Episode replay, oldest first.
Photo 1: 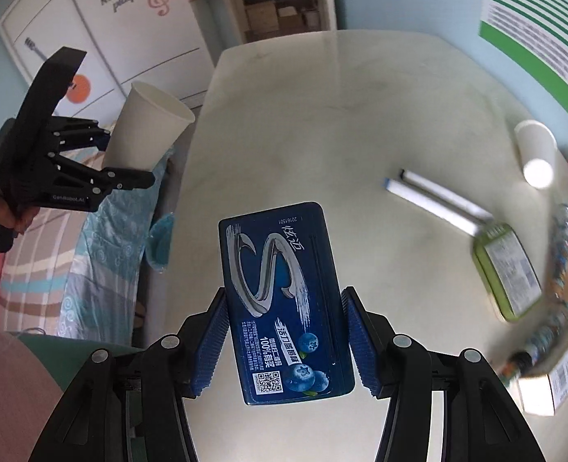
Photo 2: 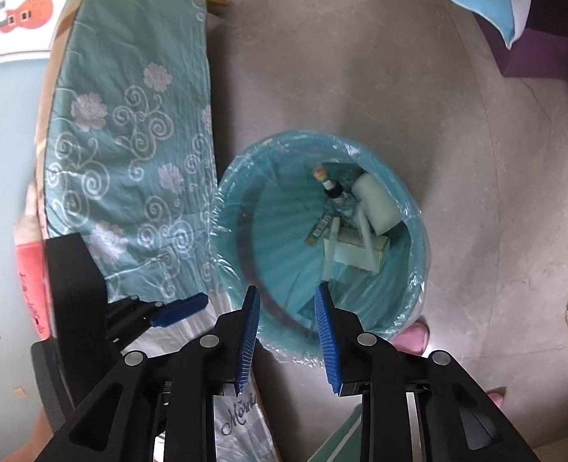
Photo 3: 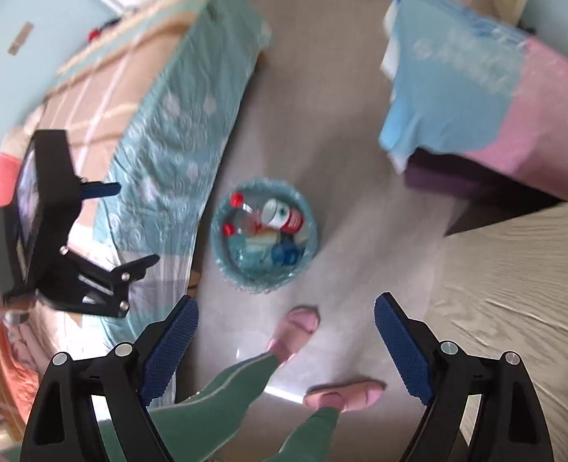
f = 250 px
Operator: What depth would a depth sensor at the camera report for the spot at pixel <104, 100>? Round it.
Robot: 54 centimeters.
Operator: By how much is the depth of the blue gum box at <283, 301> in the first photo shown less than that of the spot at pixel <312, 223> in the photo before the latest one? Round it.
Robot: 34 centimeters.
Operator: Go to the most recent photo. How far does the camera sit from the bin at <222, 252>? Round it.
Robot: 59 centimeters.
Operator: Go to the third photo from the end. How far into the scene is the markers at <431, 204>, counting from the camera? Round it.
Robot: 21 centimeters.
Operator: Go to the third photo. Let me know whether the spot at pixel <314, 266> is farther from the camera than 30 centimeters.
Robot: Yes.
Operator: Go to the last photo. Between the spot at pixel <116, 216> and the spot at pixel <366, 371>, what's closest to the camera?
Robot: The spot at pixel <116, 216>.
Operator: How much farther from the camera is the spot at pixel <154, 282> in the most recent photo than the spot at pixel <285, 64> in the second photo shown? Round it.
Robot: 16 centimeters.
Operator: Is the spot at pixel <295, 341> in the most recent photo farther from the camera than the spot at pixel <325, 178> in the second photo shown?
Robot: Yes.
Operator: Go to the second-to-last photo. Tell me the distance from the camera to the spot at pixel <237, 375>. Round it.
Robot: 7 centimeters.
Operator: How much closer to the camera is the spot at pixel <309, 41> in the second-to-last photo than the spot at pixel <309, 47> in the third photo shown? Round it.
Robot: 36 centimeters.
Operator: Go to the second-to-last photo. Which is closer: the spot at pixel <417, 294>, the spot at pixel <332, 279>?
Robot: The spot at pixel <417, 294>.
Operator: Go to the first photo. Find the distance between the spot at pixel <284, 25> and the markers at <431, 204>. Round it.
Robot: 397 centimeters.
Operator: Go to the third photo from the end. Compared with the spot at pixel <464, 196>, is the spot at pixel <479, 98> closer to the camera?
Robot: No.
